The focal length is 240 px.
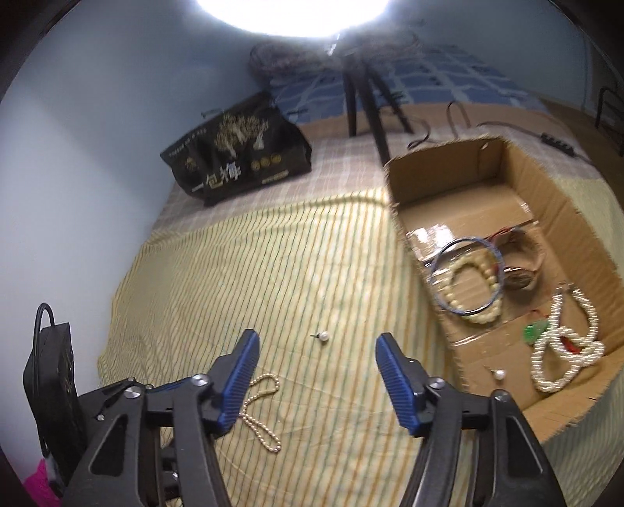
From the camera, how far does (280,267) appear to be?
0.916 feet

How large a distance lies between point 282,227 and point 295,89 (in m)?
0.77

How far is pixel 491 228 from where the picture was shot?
194mm

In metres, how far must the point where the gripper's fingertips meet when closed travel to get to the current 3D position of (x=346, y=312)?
0.10

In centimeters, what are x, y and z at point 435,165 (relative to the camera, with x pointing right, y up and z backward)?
(12.8, 11.1, -21.3)

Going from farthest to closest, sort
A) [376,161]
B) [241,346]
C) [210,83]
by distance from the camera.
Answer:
[210,83]
[376,161]
[241,346]

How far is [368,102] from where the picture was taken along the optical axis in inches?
9.94

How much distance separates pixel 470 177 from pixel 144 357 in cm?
52.2

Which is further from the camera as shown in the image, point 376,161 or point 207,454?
point 376,161

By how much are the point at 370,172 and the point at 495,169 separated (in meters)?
0.17

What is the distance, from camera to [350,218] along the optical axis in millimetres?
274

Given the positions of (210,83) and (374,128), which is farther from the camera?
(210,83)

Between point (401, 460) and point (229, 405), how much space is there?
0.520 feet

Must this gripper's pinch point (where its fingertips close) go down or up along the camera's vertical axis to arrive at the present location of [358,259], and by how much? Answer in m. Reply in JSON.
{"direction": "up", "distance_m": 0.048}

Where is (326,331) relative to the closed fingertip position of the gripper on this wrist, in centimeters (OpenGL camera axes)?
(1.1, -2.0, -8.9)

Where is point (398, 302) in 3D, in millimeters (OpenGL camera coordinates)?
(76, -28, -206)

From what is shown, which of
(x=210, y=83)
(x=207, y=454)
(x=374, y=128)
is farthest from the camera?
(x=210, y=83)

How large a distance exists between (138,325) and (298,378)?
0.33m

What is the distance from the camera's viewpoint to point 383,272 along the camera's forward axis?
0.23 meters

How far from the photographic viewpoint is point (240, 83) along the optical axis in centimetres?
74.7

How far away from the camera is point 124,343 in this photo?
13.23 inches

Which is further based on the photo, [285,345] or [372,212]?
[372,212]

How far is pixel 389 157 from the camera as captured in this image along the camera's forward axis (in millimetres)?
300

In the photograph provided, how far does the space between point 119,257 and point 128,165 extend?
23.2 cm

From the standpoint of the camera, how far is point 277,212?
0.33 meters

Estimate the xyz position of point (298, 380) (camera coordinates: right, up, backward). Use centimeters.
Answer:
(-1.5, -10.0, -20.4)

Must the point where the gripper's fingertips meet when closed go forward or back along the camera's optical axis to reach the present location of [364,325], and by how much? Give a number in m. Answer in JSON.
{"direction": "forward", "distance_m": 0.079}
